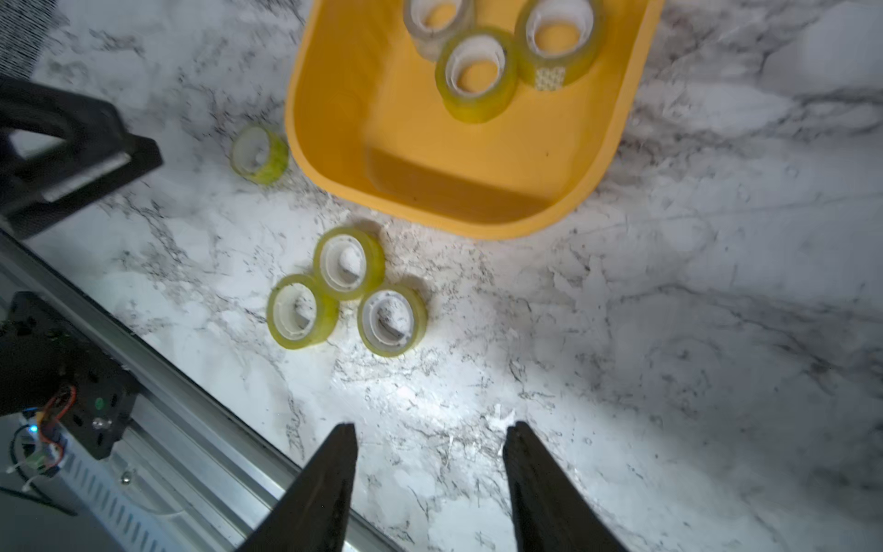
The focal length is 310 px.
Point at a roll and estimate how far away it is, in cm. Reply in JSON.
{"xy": [547, 71], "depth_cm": 18.1}
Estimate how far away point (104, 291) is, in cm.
30.2
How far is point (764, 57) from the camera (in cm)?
16.6
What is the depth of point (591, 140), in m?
0.174
